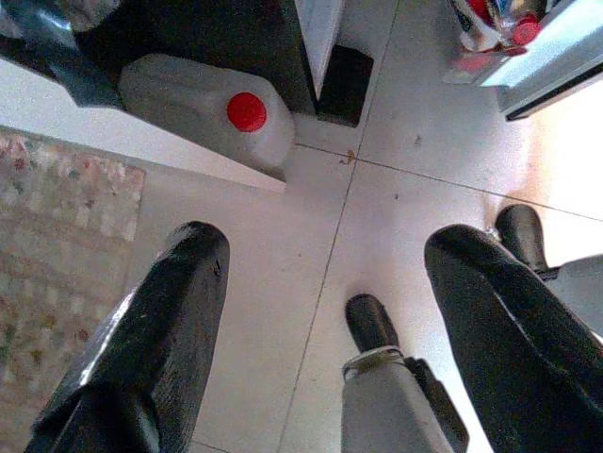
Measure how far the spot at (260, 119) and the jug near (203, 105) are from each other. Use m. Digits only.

0.070

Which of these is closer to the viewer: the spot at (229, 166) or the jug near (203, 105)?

spot at (229, 166)

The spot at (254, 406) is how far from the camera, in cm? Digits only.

69.5

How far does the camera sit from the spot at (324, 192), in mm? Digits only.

669

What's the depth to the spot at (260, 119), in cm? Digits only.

45.2

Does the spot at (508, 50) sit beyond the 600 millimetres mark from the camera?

Nope

